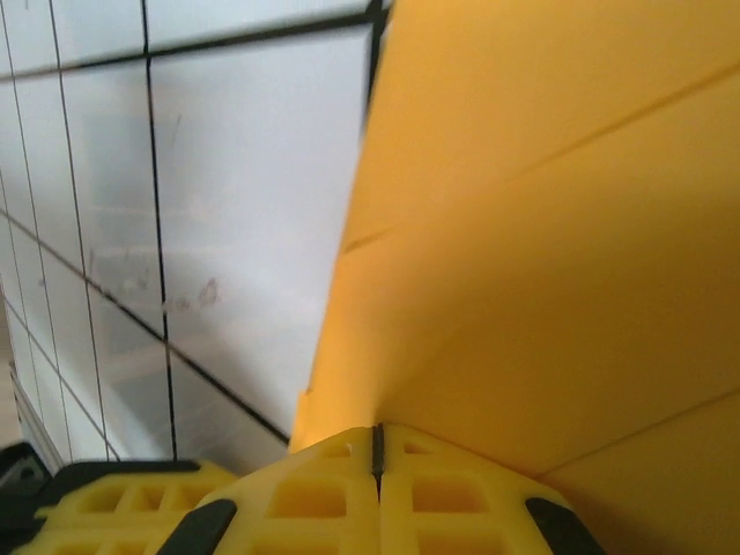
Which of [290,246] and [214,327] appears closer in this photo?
[290,246]

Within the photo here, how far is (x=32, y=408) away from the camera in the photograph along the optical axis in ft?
1.504

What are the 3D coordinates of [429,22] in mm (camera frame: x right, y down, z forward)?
(9, -40, 70)

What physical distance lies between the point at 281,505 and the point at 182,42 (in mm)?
123

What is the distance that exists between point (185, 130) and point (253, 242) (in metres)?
0.045

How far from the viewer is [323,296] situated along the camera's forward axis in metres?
0.103

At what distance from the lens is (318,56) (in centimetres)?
9.1

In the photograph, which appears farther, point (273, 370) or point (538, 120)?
point (273, 370)

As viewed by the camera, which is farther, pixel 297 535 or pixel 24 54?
pixel 24 54

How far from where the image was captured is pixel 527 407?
7.1 centimetres

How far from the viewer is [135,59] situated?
15.0 cm

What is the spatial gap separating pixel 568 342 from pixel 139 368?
0.192 m

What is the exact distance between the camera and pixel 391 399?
3.57 inches

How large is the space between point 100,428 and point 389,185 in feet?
0.903

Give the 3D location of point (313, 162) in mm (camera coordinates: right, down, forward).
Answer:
(-12, -25, 97)

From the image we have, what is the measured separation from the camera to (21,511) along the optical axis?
0.117m

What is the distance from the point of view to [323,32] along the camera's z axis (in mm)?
89

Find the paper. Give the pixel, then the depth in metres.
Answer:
(544, 231), 0.064 metres
